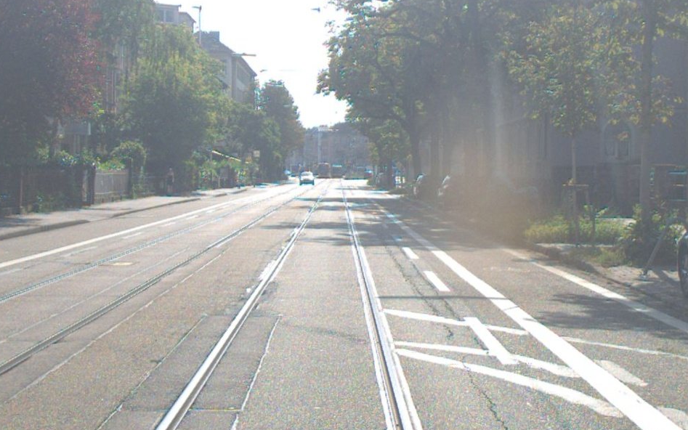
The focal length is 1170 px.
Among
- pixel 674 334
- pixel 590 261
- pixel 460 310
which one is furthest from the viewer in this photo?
pixel 590 261

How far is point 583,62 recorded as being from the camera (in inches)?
1051

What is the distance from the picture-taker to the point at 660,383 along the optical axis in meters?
8.69

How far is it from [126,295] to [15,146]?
975 inches

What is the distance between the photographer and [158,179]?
241ft

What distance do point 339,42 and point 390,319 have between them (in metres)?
51.6

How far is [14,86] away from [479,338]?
90.6 feet

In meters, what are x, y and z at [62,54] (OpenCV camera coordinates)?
(-8.89, -4.82, 36.89)

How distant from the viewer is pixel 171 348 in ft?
34.1

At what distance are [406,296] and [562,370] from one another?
227 inches

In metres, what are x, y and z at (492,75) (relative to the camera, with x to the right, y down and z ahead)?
(5.54, -4.93, 43.50)

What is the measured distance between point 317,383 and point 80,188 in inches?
1555

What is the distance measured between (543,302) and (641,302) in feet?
4.72

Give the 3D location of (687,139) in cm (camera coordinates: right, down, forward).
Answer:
(1521, -318, 5171)

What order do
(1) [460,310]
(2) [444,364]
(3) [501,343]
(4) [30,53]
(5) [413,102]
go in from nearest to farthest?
(2) [444,364]
(3) [501,343]
(1) [460,310]
(4) [30,53]
(5) [413,102]

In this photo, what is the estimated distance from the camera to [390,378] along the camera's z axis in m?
8.99

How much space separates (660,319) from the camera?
1319 cm

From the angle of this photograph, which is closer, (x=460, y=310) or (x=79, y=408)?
(x=79, y=408)

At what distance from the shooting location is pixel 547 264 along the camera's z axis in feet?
69.1

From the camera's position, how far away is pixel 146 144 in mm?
77308

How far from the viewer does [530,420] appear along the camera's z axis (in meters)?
7.37

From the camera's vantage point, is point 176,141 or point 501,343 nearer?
point 501,343

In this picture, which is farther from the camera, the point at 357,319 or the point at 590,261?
the point at 590,261
